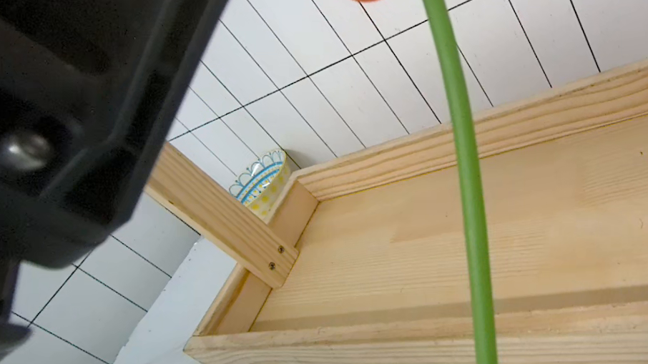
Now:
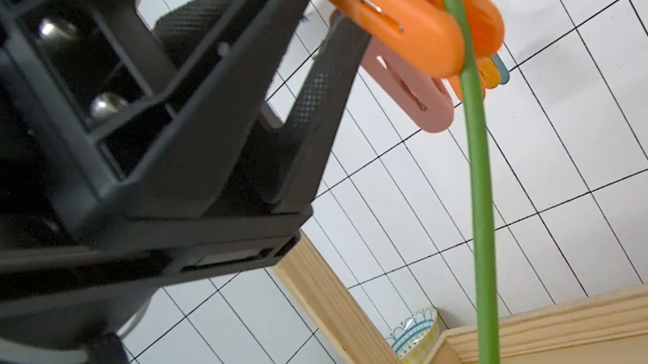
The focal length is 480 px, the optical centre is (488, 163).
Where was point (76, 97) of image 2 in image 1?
moved
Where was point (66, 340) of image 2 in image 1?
moved
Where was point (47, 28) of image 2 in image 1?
moved
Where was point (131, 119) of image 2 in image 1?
moved
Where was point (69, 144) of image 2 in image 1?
moved
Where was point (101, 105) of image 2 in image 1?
moved
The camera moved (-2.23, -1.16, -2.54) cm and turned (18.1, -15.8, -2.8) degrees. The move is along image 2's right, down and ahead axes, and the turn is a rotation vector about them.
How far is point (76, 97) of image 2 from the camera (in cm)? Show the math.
In image 1: it moved, so can't triangulate
Estimated depth ≈ 8.8 cm
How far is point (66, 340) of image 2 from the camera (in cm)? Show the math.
In image 1: it moved, so can't triangulate
Estimated depth ≈ 12.0 cm
